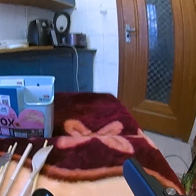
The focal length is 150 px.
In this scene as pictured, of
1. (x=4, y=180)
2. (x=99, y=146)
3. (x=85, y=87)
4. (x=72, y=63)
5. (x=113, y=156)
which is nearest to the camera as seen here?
(x=4, y=180)

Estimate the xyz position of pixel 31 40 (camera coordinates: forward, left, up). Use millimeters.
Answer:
(1179, 550, 532)

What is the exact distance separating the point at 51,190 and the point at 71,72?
1.20 meters

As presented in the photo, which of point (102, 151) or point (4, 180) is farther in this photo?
point (102, 151)

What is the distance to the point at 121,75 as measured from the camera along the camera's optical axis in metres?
1.51

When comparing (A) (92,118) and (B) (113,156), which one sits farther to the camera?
(A) (92,118)

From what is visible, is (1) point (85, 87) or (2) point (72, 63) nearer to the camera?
(2) point (72, 63)

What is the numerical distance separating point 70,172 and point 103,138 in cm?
10.6

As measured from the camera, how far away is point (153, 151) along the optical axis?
25.1cm

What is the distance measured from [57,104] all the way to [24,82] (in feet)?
0.59

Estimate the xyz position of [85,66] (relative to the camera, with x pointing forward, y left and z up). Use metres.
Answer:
(1.497, 0.114, 0.315)

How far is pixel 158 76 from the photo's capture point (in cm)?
136.8

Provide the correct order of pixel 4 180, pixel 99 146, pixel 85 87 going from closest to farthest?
pixel 4 180
pixel 99 146
pixel 85 87

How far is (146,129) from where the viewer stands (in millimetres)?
1520

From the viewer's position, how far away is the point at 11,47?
989 mm

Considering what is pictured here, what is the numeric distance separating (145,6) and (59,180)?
5.015 feet

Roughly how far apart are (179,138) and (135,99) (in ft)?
2.03

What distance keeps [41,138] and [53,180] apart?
116mm

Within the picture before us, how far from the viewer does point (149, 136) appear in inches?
56.85

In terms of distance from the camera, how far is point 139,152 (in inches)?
9.71

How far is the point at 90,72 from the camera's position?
62.93 inches

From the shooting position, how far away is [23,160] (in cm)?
19.4

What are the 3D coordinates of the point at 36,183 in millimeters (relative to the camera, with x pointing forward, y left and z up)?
(162, 76, -112)
